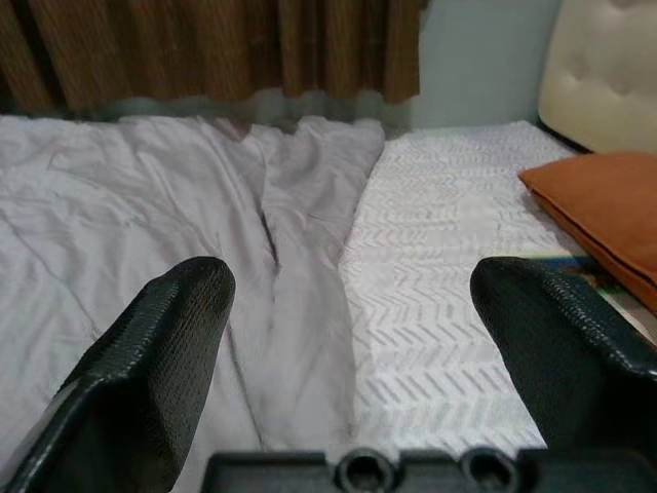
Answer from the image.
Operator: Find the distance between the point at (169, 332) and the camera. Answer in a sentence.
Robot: The photo places the point at (169, 332) at a depth of 2.7 in.
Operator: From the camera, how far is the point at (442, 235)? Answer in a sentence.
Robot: In this image, the depth of the point at (442, 235) is roughly 27.4 in.
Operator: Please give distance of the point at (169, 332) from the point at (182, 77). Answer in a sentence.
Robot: distance from the point at (169, 332) to the point at (182, 77) is roughly 45.3 in
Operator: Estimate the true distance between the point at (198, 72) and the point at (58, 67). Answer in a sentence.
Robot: The distance of the point at (198, 72) from the point at (58, 67) is about 12.9 in.
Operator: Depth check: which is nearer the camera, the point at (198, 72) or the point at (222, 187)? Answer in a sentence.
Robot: Of the point at (222, 187) and the point at (198, 72), the one nearer the lens is the point at (222, 187).
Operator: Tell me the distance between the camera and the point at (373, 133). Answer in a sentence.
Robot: Measured from the camera, the point at (373, 133) is 41.1 in away.
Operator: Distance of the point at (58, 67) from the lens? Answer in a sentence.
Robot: The point at (58, 67) appears at a camera distance of 39.1 in.
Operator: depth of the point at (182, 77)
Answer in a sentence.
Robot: As far as I can tell, the point at (182, 77) is 42.0 in from the camera.
